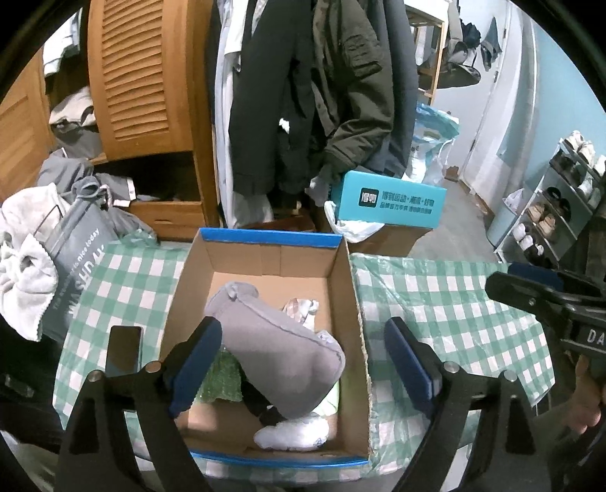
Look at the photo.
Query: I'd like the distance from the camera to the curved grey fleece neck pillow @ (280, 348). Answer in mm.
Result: The curved grey fleece neck pillow @ (280, 348) sits about 265 mm away.
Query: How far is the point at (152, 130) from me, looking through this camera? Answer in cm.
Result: The depth is 52.9 cm.
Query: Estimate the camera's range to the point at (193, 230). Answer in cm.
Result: Roughly 84.3 cm from the viewpoint.
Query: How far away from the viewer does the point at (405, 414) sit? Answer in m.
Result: 0.265 m or so.
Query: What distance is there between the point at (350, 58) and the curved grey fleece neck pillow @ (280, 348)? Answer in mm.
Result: Close to 607 mm.
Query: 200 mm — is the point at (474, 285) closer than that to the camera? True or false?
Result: False.
